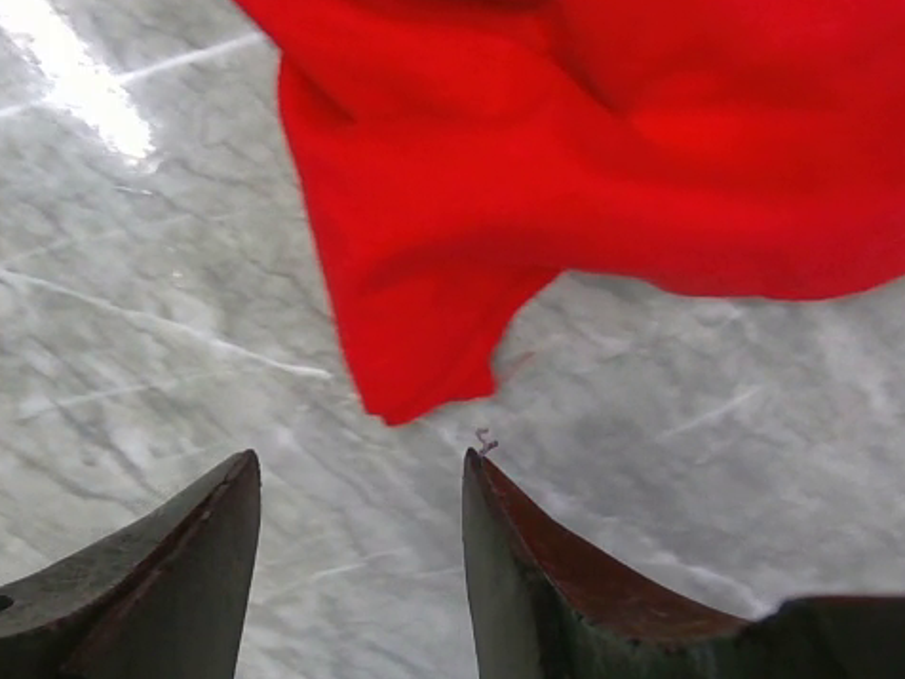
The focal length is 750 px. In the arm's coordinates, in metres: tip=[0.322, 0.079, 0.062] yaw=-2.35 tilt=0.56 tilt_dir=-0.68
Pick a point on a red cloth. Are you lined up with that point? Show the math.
Red cloth: pixel (717, 111)
Spot straight below the gripper: (374, 402)
Gap right in the picture ≈ 0.074 m
Gap up in the picture ≈ 0.069 m
Picture right, in the arm's axes = (cos(yaw), sin(yaw)) = (cos(-2.35), sin(-2.35)) = (-0.703, -0.711)
Picture up, in the arm's axes = (-sin(yaw), cos(yaw)) = (0.711, -0.703)
Move = gap right × picture right + gap up × picture up = 0.074 × (-0.703, -0.711) + 0.069 × (0.711, -0.703) = (-0.003, -0.101) m
Goal = tip + move = (0.322, 0.079) + (-0.003, -0.101) = (0.319, -0.022) m
Distance to move = √((-0.003)² + (-0.101)²) = 0.101 m
Lined up (within 0.02 m)? 0.101 ≥ 0.02, so no
